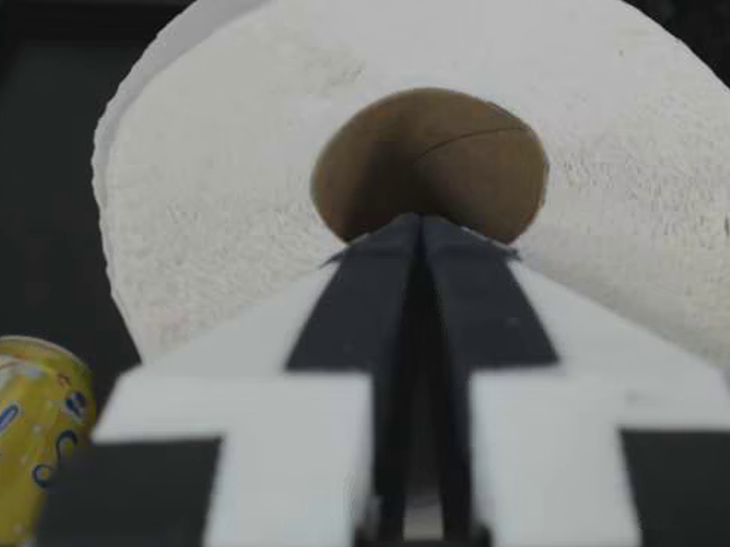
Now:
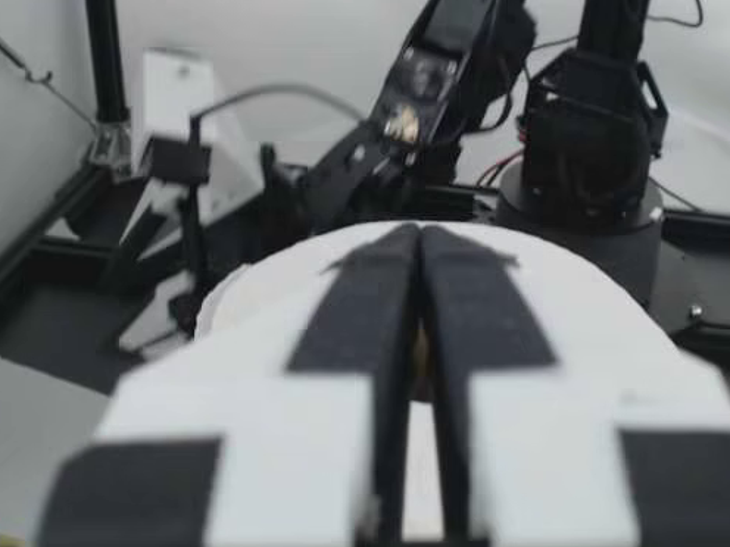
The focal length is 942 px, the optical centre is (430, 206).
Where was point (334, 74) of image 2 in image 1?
out of view
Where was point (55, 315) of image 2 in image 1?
[42, 75]
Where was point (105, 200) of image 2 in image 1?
out of view
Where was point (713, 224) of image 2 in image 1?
out of view
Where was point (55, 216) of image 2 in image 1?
out of view
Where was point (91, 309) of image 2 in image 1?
[81, 64]
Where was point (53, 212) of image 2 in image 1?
out of view
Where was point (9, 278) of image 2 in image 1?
out of view
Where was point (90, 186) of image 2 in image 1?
out of view
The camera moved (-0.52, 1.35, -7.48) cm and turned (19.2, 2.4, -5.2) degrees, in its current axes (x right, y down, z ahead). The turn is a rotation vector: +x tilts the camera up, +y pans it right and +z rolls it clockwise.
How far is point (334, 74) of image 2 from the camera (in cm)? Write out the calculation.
Match in image 1: out of view, so can't triangulate
Depth by eye ≈ 78.7 cm
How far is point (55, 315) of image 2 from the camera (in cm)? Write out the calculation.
Match in image 1: (42, 75)
Lens distortion: small
Corrected for the turn = (42, 75) rotated by (-19.2, -2.4, 5.2) degrees = (-7, 356)
Parallax in x = -7 - 55 = -62 px
Pixels from centre = -7 - 430 = -437 px
Depth = (focal length * move right - pixels from centre * move ahead) / parallax = (942 * (-0.52) - (-437) * (-7.48)) / (-62) = (-489.84 - 3268.76) / (-62) = -3758.6 / (-62) = 60.6 cm
